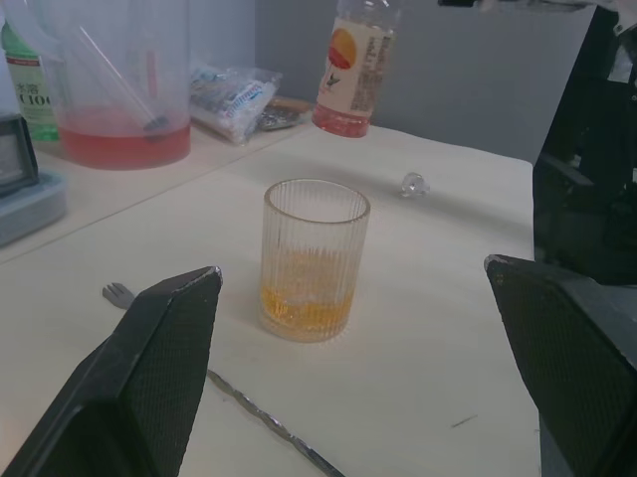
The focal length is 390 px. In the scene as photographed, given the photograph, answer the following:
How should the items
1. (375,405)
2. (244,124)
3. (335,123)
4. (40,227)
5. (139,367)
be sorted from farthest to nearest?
1. (244,124)
2. (335,123)
3. (40,227)
4. (375,405)
5. (139,367)

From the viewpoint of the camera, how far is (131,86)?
425 mm

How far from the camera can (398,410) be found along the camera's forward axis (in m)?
0.229

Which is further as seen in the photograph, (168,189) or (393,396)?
(168,189)

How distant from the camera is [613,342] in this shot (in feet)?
0.200

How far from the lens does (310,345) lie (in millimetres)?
267

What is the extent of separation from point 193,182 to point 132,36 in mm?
163

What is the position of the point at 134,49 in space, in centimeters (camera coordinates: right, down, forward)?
(-19.5, -20.1, 41.3)

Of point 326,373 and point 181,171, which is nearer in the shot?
point 326,373

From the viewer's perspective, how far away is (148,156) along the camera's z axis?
1.523 ft

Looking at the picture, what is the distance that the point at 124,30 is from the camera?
399 mm

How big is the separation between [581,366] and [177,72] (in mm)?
508

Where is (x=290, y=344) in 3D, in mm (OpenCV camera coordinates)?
(-19, 72, 266)

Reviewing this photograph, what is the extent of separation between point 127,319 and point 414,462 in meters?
0.187

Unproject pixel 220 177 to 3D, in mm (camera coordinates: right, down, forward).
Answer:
(-120, -74, 481)

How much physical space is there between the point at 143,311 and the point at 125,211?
0.356 m

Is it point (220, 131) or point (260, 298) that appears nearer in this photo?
point (260, 298)

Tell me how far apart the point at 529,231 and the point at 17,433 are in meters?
0.482

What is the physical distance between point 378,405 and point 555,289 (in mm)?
181

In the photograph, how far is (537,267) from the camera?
0.084m

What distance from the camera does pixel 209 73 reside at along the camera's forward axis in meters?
0.653

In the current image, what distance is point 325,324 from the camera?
0.863ft

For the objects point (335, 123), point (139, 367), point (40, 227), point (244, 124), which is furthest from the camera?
point (244, 124)
